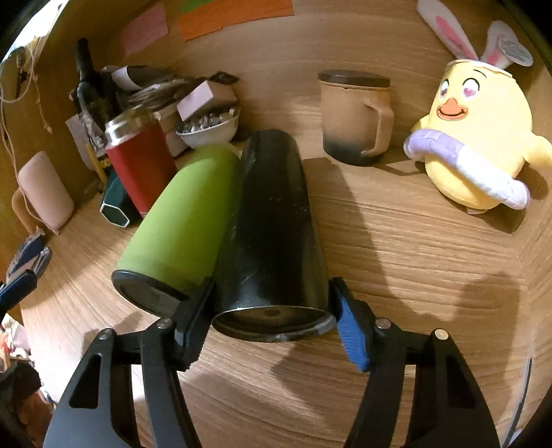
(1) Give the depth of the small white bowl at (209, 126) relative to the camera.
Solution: Approx. 284 mm
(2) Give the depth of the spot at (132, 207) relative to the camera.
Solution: Approx. 212 mm
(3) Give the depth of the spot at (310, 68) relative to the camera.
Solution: Approx. 248 mm
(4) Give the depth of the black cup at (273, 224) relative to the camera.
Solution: Approx. 112 mm
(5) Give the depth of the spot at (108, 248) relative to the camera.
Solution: Approx. 206 mm
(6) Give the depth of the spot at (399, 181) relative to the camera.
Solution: Approx. 223 mm
